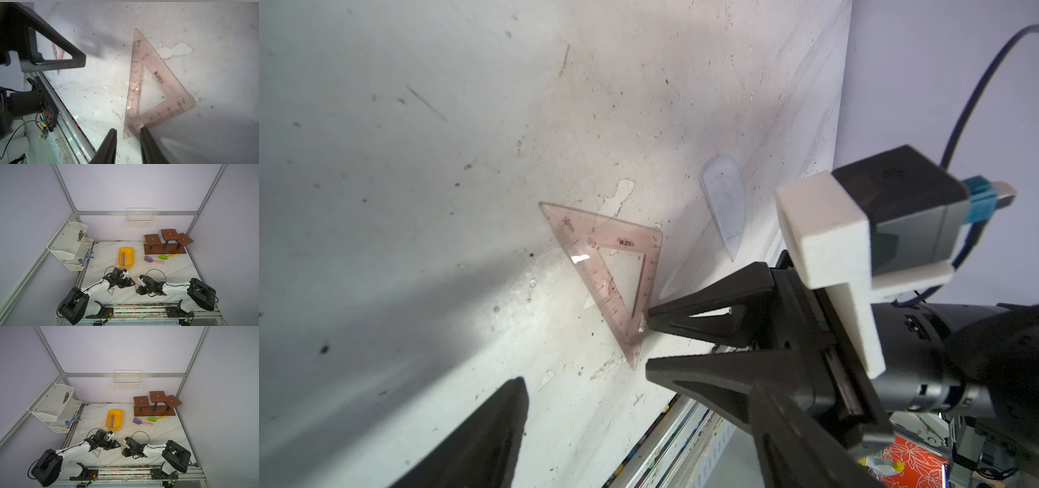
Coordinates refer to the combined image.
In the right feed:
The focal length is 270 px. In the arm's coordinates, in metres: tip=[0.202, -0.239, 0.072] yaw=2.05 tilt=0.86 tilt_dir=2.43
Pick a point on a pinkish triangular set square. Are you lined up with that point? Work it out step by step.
Pinkish triangular set square: pixel (581, 236)
Spot straight below the gripper: (555, 334)
Error right in the picture ≈ 0.015 m
Error up in the picture ≈ 0.045 m
Picture right, in the arm's axes = (cos(yaw), sin(yaw)) = (cos(2.05), sin(2.05)) = (-0.461, 0.887)
Picture up, in the arm's axes = (-sin(yaw), cos(yaw)) = (-0.887, -0.461)
Move = error right × picture right + error up × picture up = 0.015 × (-0.461, 0.887) + 0.045 × (-0.887, -0.461) = (-0.047, -0.007) m
Target = tip + move = (0.202, -0.239) + (-0.047, -0.007) = (0.155, -0.246) m
Length of the move = √((-0.047)² + (-0.007)²) = 0.048 m
Lined up (within 0.02 m)? 0.048 ≥ 0.02, so no
